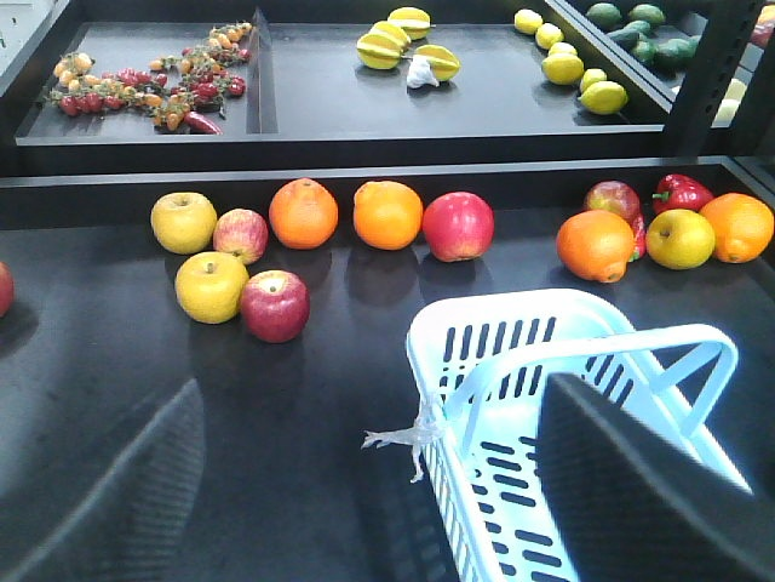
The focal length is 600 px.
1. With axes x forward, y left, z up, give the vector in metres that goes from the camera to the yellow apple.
(0.748, 0.236, 0.062)
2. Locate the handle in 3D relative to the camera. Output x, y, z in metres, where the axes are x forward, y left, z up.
(0.367, -0.115, -0.053)
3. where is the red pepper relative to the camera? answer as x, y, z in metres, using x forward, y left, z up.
(0.862, -0.436, 0.110)
